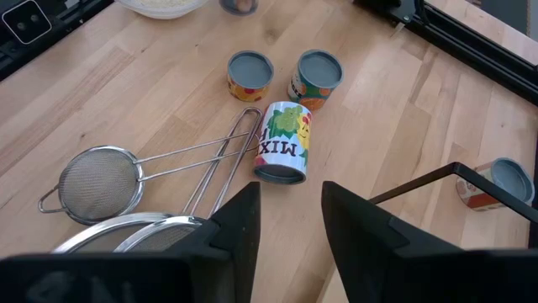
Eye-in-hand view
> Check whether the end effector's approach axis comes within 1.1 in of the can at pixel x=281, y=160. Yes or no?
No
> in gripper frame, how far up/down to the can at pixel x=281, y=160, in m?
down: 0.058
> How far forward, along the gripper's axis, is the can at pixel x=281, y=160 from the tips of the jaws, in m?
0.179
